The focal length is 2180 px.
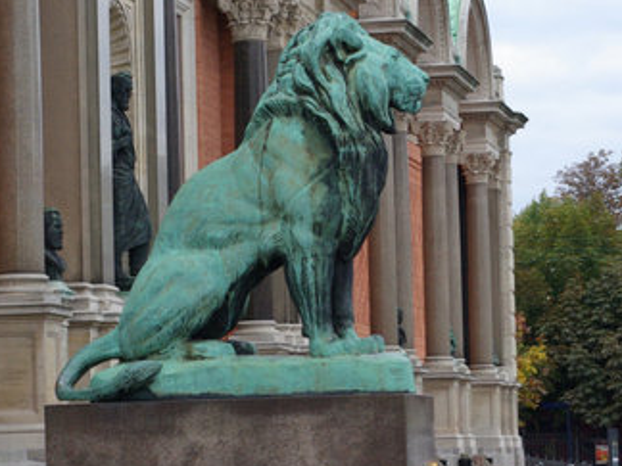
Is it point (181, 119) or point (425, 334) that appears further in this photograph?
point (425, 334)

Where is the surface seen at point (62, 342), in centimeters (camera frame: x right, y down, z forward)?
(-299, 132, 2620)

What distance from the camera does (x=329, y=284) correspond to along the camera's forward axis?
11.0m

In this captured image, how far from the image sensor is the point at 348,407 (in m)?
10.4

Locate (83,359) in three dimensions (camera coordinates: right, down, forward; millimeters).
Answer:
(-1203, 670, 11504)

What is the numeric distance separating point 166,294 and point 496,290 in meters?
49.6

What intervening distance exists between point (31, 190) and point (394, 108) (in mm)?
15226

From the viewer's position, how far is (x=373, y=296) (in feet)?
152

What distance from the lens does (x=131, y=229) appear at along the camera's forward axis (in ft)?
98.3

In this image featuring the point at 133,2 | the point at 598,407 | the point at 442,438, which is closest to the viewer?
the point at 133,2

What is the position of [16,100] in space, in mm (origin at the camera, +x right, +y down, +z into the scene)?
(-3554, -1598, 26240)

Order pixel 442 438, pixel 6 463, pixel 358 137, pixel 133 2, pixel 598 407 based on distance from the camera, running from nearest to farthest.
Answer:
pixel 358 137 < pixel 6 463 < pixel 133 2 < pixel 442 438 < pixel 598 407

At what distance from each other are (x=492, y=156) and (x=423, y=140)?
197 inches

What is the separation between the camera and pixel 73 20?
91.6 ft

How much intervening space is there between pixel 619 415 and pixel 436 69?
29.0 m

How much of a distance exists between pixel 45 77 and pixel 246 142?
17.1 meters

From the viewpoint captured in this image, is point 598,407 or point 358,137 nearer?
point 358,137

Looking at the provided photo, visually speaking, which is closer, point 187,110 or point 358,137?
point 358,137

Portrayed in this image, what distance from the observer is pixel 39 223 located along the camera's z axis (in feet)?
86.2

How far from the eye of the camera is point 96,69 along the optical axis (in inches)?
1108

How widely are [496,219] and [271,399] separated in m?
49.9

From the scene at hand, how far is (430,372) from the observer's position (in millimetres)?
51830

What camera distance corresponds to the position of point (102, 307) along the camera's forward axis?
2766 centimetres
